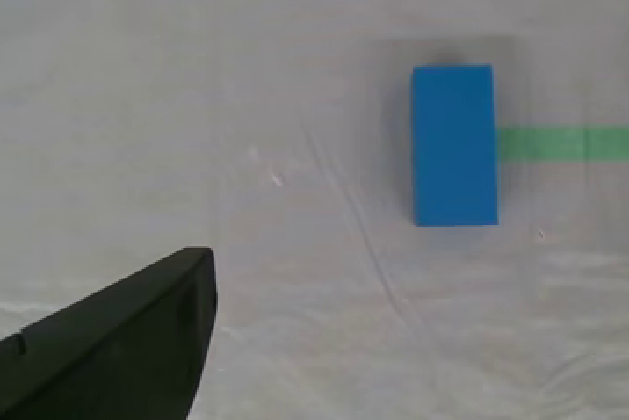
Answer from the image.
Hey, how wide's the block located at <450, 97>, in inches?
1.6 in
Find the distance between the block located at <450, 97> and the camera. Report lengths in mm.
341 mm
